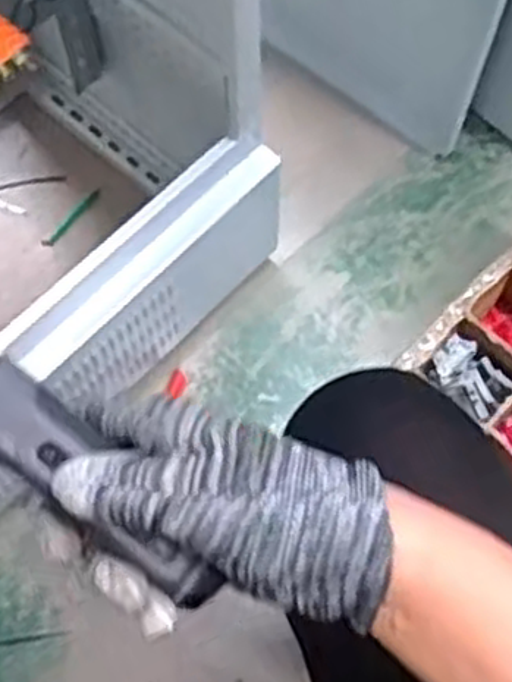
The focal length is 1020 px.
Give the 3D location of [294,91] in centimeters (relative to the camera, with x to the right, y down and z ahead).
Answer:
(4.2, -26.8, 108.9)

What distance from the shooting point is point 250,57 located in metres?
0.781

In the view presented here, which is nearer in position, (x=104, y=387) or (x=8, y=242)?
(x=104, y=387)

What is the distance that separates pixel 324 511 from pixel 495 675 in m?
0.083

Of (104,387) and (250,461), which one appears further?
(104,387)

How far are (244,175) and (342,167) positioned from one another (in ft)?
0.834

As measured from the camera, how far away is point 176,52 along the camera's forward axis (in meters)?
0.884

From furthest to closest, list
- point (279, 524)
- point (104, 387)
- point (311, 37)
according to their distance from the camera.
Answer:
point (311, 37), point (104, 387), point (279, 524)

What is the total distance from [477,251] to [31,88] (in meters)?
0.521

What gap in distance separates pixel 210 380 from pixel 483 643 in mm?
657

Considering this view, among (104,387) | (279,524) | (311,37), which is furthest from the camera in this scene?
(311,37)

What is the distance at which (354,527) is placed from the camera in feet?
1.164

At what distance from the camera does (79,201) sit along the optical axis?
108.8cm

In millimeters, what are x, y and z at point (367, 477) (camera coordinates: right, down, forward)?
(41, 50, 372)

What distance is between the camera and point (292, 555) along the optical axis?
1.160ft

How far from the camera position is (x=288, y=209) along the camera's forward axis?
3.718 feet

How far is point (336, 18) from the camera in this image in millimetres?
1009

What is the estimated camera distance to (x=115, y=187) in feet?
3.574

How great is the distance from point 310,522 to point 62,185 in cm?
80.7

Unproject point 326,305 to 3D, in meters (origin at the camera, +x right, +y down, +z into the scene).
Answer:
(0.072, -0.036, 1.032)

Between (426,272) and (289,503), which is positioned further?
(426,272)

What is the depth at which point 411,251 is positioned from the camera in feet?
3.474

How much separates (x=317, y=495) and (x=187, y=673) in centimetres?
58.0
